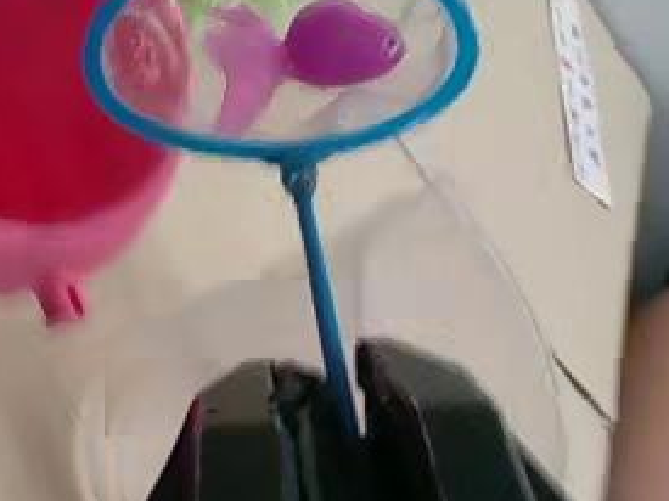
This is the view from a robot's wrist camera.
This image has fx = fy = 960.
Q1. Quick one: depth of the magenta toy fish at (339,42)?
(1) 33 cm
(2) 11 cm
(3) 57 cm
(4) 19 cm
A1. (4)

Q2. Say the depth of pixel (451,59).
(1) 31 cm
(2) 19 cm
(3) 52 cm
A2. (2)

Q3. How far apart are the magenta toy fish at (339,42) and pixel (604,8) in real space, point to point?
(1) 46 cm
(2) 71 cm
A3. (2)

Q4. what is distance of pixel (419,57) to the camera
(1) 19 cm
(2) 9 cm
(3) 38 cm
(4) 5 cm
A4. (1)

